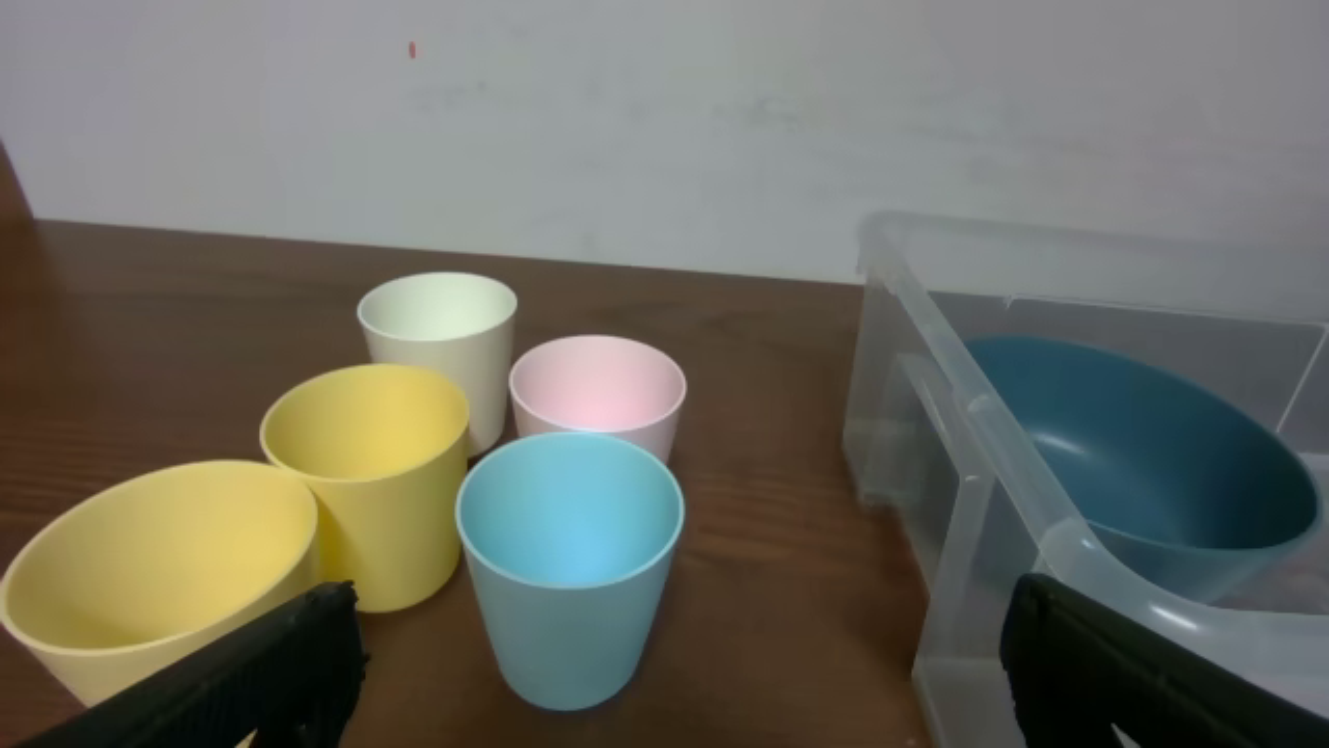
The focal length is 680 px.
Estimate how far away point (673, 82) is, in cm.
52.1
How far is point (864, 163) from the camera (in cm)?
54.9
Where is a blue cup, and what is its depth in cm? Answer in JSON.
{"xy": [570, 499], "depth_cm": 27.8}
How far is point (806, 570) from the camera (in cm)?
32.4
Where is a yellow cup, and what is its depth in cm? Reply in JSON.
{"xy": [362, 429], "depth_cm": 31.3}
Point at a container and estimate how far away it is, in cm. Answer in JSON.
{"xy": [970, 512], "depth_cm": 23.4}
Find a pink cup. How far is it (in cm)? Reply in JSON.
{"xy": [592, 383], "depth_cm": 36.9}
